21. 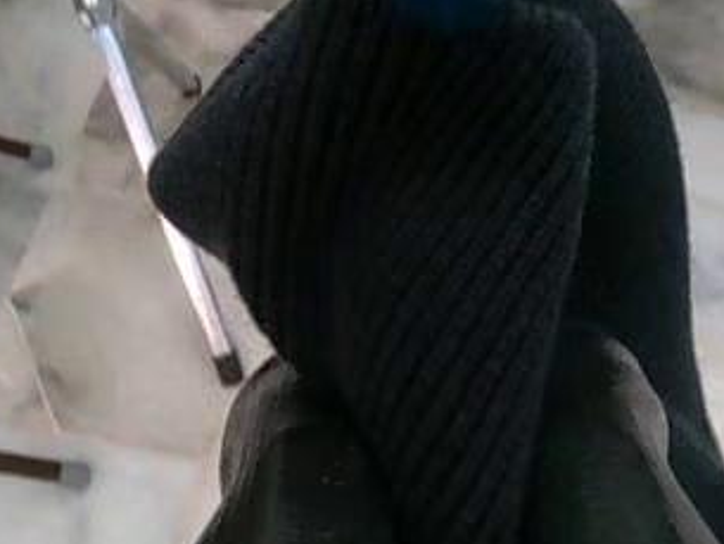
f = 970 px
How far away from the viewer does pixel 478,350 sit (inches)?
Pixel 478,350 sits 2.5 inches from the camera.
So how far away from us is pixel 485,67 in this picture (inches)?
The distance from the camera to pixel 485,67 is 2.5 inches.
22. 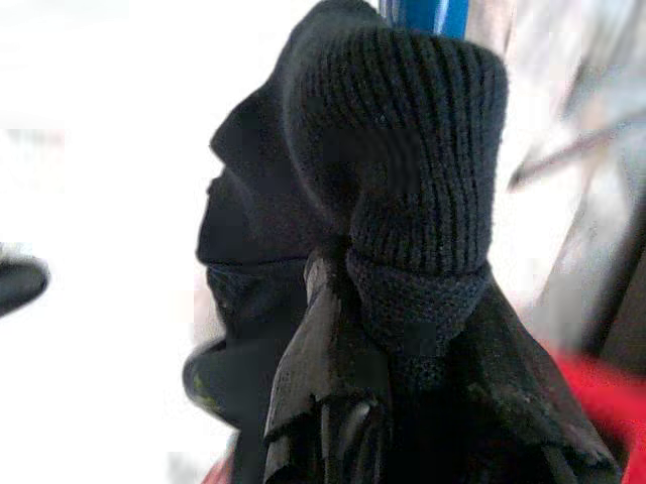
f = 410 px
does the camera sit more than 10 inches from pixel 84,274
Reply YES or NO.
YES
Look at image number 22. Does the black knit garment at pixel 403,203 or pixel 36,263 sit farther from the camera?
Checking the black knit garment at pixel 403,203 against pixel 36,263, the farther from the camera turns out to be pixel 36,263.
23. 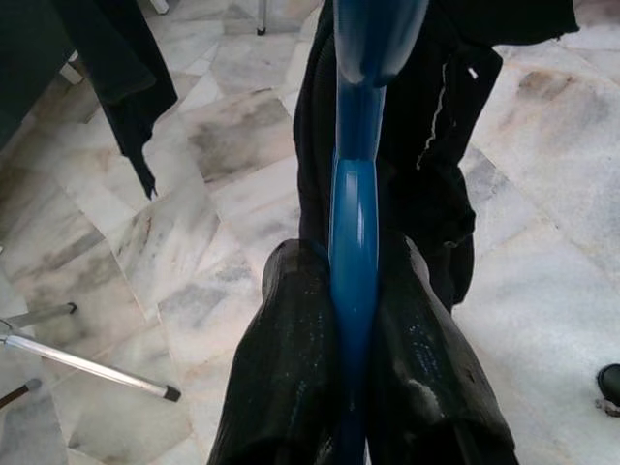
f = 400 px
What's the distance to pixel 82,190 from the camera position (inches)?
The estimated depth of pixel 82,190 from the camera is 48.4 inches.
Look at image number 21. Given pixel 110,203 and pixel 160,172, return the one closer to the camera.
Comparing how far pixel 110,203 and pixel 160,172 are from the camera, the nearer is pixel 160,172.
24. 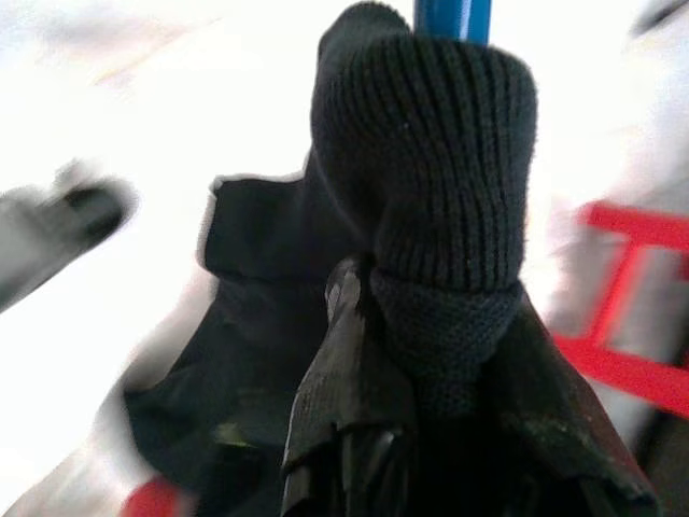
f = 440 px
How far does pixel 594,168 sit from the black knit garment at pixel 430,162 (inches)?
The actual distance between the black knit garment at pixel 430,162 and pixel 594,168 is close to 37.6 inches.
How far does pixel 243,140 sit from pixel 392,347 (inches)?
Pixel 392,347 and pixel 243,140 sit about 24.2 inches from each other.
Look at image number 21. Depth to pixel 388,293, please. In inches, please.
From where the picture was taken, pixel 388,293 is about 2.6 inches away.
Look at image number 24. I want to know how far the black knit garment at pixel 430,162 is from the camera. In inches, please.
The range from the camera to the black knit garment at pixel 430,162 is 2.2 inches.
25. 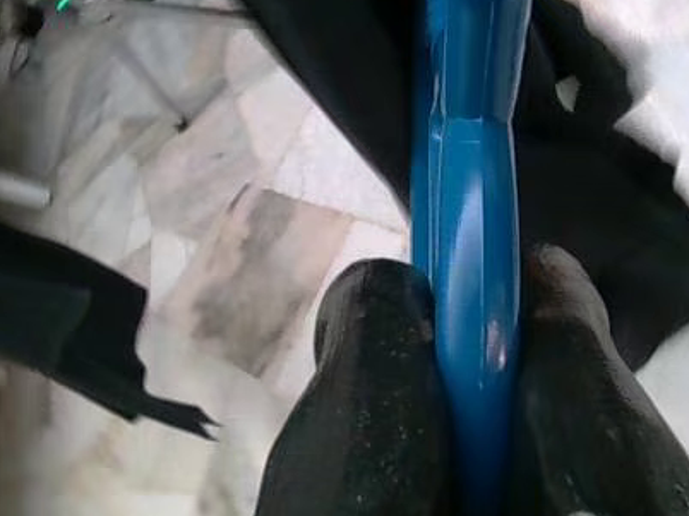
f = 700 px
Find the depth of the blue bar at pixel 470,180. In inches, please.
From the lens, the blue bar at pixel 470,180 is about 3.1 inches away.
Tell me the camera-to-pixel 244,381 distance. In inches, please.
In camera coordinates, pixel 244,381 has a depth of 44.7 inches.
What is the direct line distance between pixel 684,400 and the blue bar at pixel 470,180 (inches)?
Pixel 684,400 and the blue bar at pixel 470,180 are 28.7 inches apart.
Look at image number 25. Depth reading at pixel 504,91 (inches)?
Seen from the camera, pixel 504,91 lies at a depth of 3.2 inches.
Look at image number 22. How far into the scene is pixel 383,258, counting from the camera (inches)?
The camera is separated from pixel 383,258 by 2.3 inches.
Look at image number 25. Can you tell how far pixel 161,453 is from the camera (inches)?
Along the camera's viewing axis, pixel 161,453 is 48.9 inches out.
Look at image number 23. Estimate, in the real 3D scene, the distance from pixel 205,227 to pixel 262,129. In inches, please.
Pixel 262,129 lies at a distance from pixel 205,227 of about 12.3 inches.
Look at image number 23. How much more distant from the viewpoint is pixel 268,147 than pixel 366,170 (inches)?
From the camera, pixel 268,147 is more distant than pixel 366,170 by 38.2 inches.
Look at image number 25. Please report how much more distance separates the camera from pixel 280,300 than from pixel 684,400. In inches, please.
With pixel 684,400 set to zero depth, pixel 280,300 sits at 16.3 inches.
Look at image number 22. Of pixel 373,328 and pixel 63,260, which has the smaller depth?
Of pixel 373,328 and pixel 63,260, the shallower in depth is pixel 373,328.
